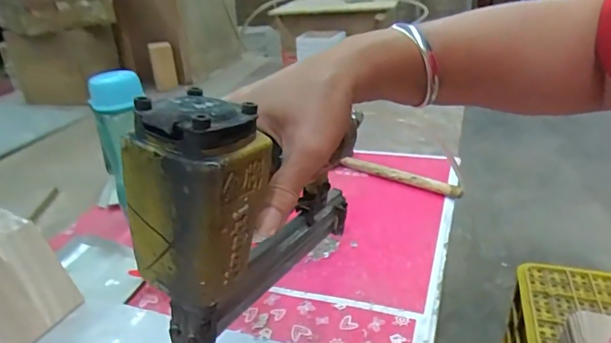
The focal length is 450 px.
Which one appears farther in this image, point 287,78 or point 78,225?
point 78,225

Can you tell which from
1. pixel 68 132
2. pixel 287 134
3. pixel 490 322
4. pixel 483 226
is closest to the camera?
pixel 287 134

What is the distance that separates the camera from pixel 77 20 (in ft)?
3.93

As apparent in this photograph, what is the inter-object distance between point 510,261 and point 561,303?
643 millimetres

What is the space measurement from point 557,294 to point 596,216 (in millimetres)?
1013

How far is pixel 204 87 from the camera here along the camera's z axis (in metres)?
1.49

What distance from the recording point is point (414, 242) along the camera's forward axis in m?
0.62

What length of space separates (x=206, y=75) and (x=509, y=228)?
4.291ft

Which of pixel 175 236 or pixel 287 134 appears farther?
pixel 287 134

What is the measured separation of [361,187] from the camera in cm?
76.7

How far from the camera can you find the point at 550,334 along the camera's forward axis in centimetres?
94.0

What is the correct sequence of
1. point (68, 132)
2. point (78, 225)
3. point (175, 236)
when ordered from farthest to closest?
point (68, 132), point (78, 225), point (175, 236)

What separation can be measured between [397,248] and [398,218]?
0.247ft

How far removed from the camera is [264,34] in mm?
2644

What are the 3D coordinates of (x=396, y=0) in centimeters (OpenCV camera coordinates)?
(27.4, -51.1, 135.2)

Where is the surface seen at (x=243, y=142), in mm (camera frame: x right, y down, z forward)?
(-30, -14, 219)

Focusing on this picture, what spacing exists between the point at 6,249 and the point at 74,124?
2.305ft

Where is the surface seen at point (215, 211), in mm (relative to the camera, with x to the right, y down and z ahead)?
(-42, 19, 212)

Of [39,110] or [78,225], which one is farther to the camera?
[39,110]

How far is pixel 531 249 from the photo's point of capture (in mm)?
1701

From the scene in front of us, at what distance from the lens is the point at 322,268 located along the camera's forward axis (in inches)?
22.56

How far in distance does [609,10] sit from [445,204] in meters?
0.42

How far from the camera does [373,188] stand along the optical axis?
765 mm
